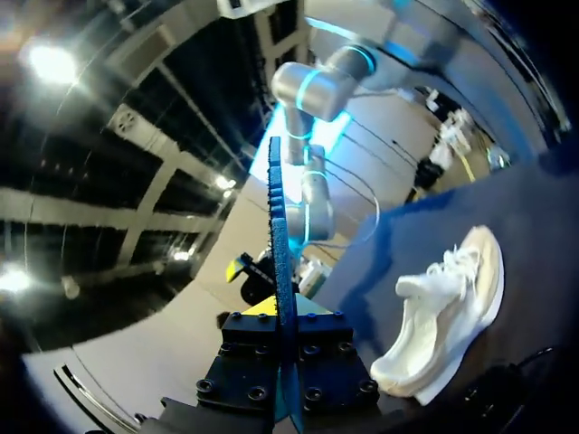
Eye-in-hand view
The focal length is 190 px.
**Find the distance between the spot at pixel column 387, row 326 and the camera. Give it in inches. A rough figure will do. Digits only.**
14

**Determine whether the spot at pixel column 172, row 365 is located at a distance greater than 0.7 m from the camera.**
yep

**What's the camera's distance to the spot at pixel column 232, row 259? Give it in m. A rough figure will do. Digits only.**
2.57

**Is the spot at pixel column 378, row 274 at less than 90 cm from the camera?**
yep

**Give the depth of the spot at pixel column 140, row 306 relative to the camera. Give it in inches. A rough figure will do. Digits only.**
143

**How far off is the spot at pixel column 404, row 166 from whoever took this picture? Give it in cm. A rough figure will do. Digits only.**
208

